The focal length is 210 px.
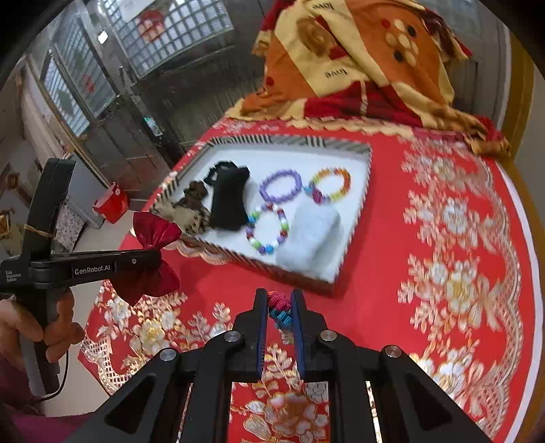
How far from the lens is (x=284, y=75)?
42.2 cm

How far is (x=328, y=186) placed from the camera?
11.44 inches

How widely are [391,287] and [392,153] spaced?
0.245 metres

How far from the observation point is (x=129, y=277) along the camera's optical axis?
17.7 cm

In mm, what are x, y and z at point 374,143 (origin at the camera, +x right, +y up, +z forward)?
(187, 184, 331)

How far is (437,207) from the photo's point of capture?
231 millimetres

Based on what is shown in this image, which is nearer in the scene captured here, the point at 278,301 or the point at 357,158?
the point at 278,301

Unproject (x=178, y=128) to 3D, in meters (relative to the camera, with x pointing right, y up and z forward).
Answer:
(-0.544, 0.639, 0.973)

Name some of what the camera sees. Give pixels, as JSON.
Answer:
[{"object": "woven bracelet", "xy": [279, 308]}]

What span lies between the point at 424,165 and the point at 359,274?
0.240 metres

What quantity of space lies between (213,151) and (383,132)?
363mm

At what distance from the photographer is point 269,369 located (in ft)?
0.614

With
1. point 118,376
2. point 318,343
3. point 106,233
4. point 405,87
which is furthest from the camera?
point 106,233

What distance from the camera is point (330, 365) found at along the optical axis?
6.2cm

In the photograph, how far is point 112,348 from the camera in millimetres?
236

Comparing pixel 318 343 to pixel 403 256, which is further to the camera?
pixel 403 256

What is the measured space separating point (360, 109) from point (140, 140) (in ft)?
4.024

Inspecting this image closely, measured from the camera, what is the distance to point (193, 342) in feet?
0.723
